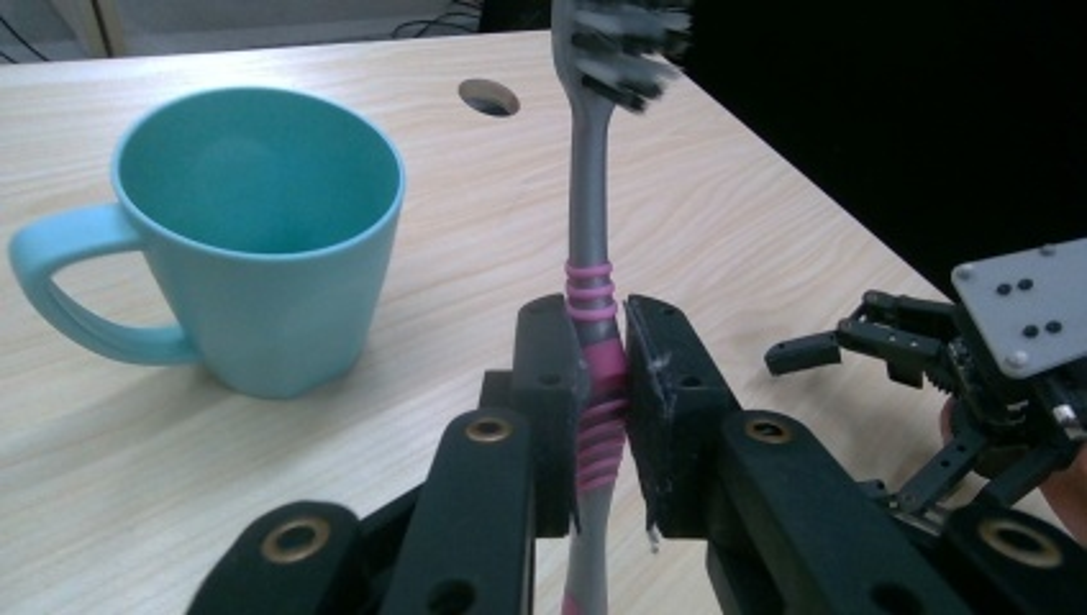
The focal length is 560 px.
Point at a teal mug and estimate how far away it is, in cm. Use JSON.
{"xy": [257, 172], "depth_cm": 22.5}
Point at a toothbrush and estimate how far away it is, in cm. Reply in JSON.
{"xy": [608, 34], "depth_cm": 8.1}
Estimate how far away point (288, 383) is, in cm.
22.8
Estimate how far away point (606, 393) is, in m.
0.10
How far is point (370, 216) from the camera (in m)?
0.23
